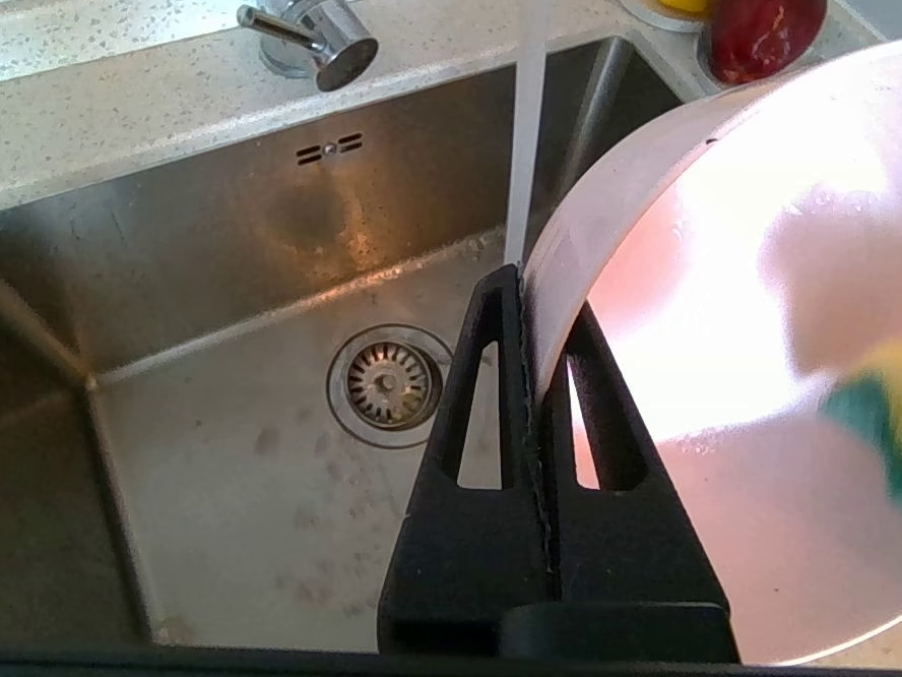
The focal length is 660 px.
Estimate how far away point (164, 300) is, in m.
0.510
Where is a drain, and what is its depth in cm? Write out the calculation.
Position in the image: (389, 363)
Edge pixels: (366, 442), (402, 326)
Size in the image = √((402 − 366)² + (442 − 326)²) = 121 px
Physical size ≈ 11.1 cm
Distance = focal length × physical size ÷ size in the image = 660 × 11.1 ÷ 121 = 60.5 cm
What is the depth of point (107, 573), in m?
0.438
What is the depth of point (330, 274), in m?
0.586
